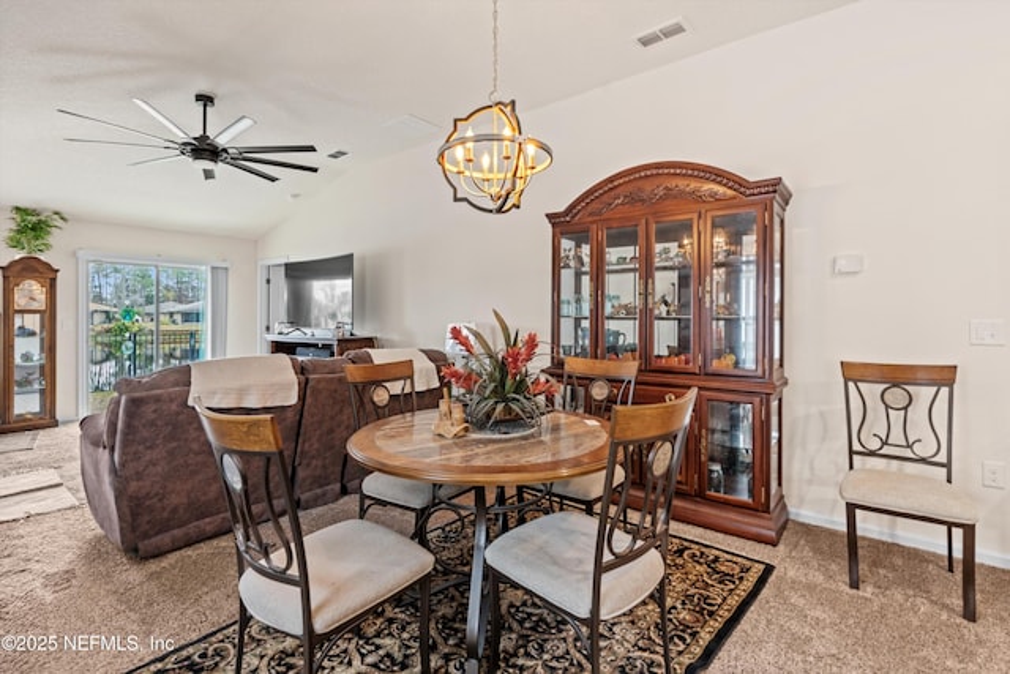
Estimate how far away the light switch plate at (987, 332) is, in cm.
252.3
